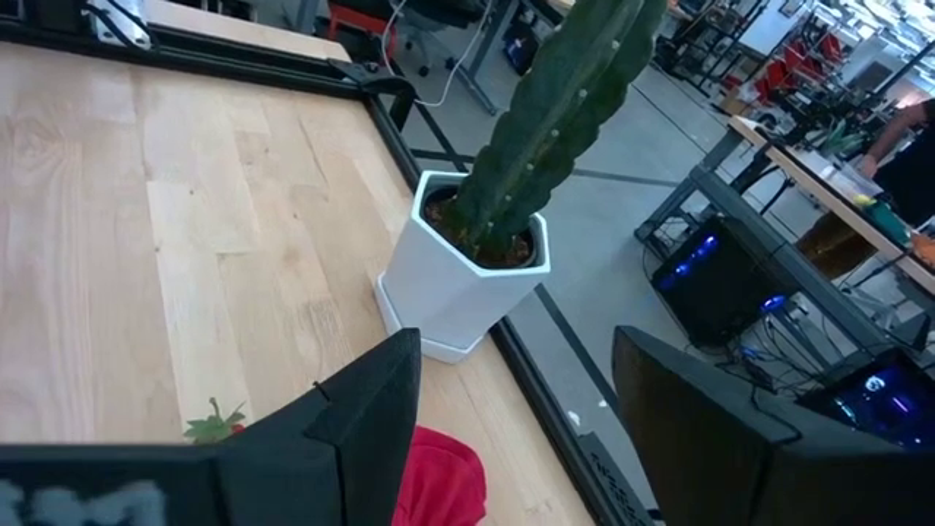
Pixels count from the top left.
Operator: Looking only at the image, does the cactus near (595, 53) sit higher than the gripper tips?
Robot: Yes.
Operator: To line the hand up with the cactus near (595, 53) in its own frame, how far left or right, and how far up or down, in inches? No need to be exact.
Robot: To line the gripper up with the cactus near (595, 53) in its own frame, it should move 3 inches to the right and 3 inches up.
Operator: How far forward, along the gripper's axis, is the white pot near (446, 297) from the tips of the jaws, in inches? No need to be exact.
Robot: 10 inches.
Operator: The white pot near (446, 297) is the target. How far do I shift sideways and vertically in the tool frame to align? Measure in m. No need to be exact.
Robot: The gripper should go 0.03 meters to the left and 0.11 meters down.
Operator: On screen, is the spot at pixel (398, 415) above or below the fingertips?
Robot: In the image, the spot at pixel (398, 415) is below the fingertips.
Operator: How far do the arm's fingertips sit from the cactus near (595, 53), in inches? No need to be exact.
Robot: 10 inches away.
